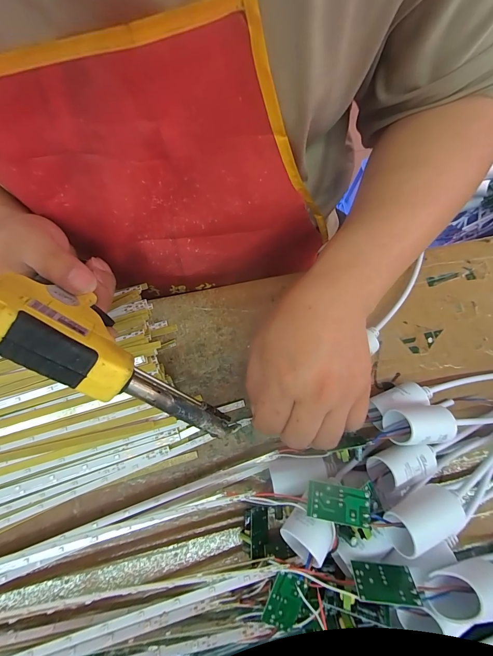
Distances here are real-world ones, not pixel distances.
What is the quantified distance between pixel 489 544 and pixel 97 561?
313mm

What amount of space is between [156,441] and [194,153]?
0.23 meters

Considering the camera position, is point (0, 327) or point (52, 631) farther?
point (52, 631)

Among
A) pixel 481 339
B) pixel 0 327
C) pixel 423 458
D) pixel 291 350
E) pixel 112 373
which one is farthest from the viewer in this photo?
pixel 481 339

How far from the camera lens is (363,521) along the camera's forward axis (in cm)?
18.2

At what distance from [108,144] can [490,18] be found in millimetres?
247

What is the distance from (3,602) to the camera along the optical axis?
22.0 cm

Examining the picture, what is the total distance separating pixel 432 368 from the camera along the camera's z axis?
0.27 m

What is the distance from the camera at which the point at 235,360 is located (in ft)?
0.90

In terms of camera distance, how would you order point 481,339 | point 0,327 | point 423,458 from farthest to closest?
point 481,339, point 423,458, point 0,327

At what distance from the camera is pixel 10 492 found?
0.23 m

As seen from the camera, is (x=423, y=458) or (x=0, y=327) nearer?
(x=0, y=327)

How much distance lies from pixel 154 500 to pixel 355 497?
151 millimetres

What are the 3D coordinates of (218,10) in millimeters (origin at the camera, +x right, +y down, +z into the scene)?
(-14, -155, 143)

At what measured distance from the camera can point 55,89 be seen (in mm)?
175

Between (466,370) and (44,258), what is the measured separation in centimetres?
35.4

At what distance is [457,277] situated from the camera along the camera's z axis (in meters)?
0.30

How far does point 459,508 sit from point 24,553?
0.30 metres

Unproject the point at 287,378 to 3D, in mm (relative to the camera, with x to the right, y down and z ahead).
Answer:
(26, 32, 189)

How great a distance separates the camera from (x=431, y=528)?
0.17 meters

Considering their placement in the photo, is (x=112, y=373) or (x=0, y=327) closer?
(x=0, y=327)

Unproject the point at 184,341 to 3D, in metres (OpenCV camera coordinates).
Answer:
(-0.059, 0.013, 0.280)

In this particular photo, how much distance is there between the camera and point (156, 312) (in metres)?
0.29
